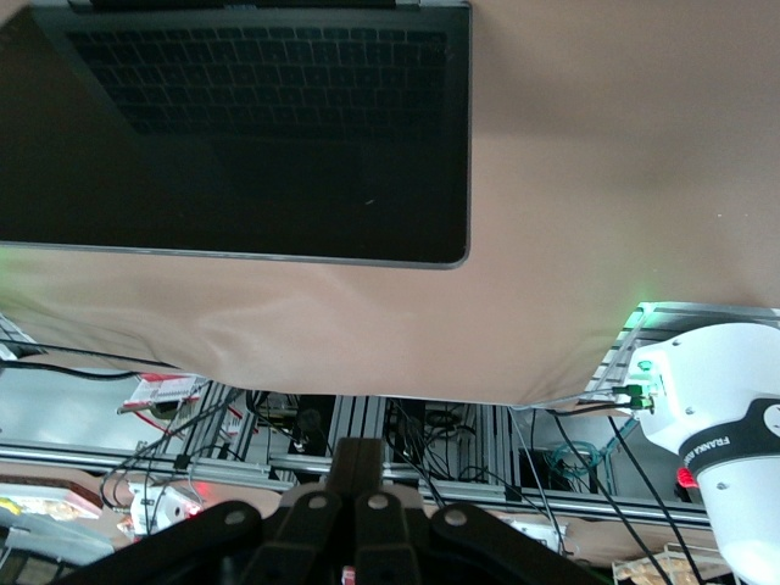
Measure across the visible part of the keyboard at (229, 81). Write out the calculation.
Physical size ≈ 19.2 cm
Endpoints: (98, 80), (444, 85)
Size in the image = sqrt((444 - 98)^2 + (85 - 80)^2) = 346 px
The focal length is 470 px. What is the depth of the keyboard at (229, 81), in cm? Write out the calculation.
Distance from the camera = focal length * physical size / size in the image = 470 * 19.2 / 346 = 26.1 cm
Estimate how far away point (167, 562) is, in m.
0.094
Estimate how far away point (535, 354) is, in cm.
59.6
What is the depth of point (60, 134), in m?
0.235
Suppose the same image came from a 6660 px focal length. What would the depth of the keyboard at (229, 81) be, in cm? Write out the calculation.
Distance from the camera = focal length * physical size / size in the image = 6660 * 19.2 / 346 = 369.6 cm
